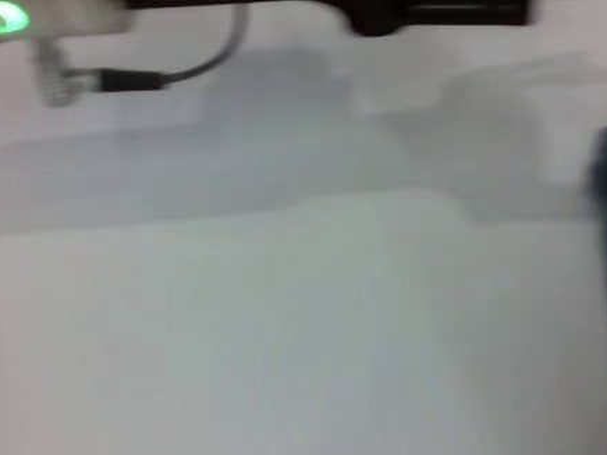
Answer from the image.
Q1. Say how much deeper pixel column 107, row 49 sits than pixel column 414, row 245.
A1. ~11.4 cm

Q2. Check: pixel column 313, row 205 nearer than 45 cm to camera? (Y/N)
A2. Y

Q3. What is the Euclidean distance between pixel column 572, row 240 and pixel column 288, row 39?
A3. ~17.5 cm

